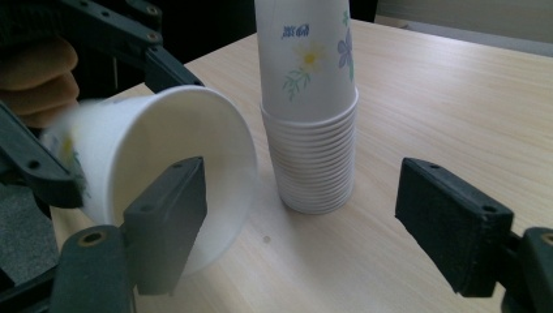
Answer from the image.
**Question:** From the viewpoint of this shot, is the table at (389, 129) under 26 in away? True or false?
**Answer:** true

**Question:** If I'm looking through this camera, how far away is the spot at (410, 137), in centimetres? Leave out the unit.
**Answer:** 30.6

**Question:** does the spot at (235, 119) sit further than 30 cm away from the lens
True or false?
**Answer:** false

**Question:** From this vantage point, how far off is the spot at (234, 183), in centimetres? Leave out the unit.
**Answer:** 16.7

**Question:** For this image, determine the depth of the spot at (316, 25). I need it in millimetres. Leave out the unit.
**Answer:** 154

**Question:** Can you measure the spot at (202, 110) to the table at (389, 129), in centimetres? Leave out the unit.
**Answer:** 24.4

